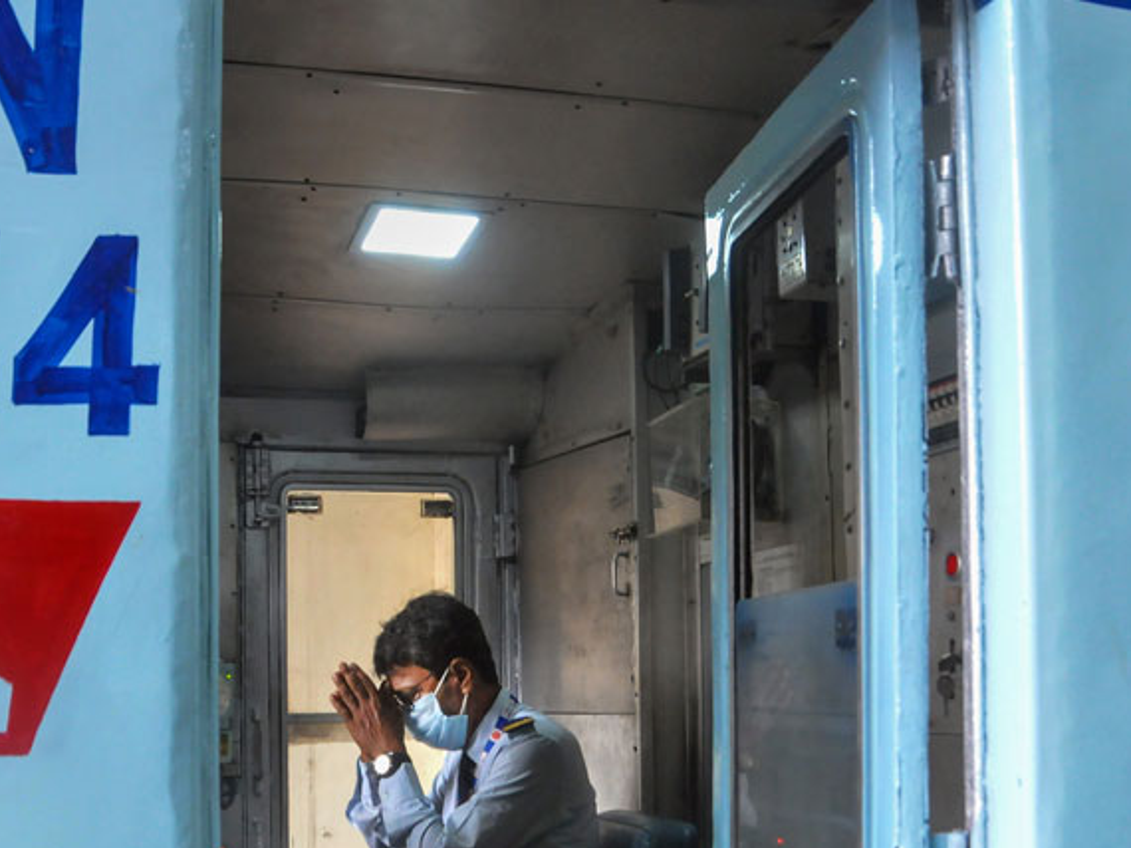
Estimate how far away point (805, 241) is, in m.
2.162
